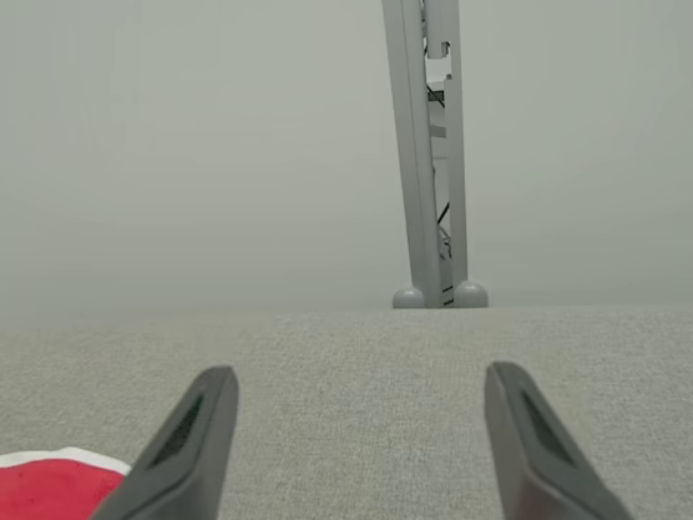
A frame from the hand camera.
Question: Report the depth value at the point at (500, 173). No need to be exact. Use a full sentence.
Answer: The depth of the point at (500, 173) is 67 centimeters.

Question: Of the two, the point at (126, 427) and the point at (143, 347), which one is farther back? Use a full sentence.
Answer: Out of the point at (126, 427) and the point at (143, 347), the one further from the camera is the point at (143, 347).

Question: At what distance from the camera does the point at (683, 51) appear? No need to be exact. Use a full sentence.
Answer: By my estimate, the point at (683, 51) is 58 centimeters from the camera.

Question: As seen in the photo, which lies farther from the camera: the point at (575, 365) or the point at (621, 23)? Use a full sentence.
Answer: When the point at (575, 365) and the point at (621, 23) are compared by camera distance, the farther is the point at (621, 23).

